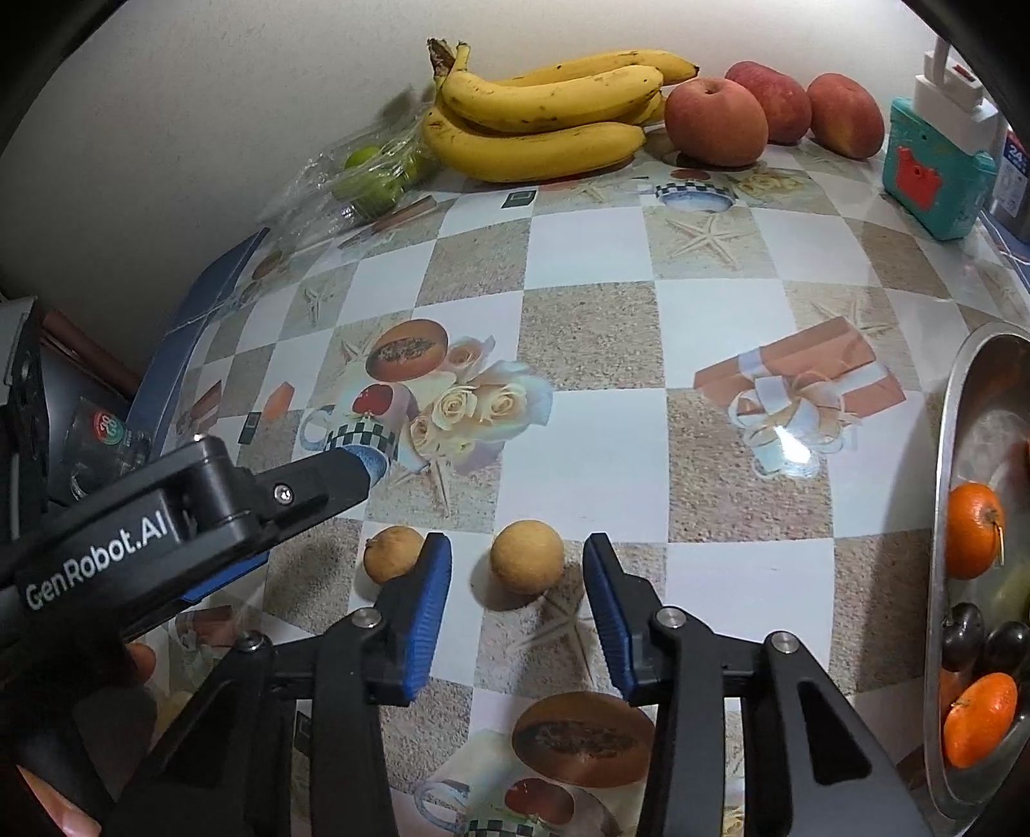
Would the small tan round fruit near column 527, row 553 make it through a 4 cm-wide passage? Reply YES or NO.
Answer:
YES
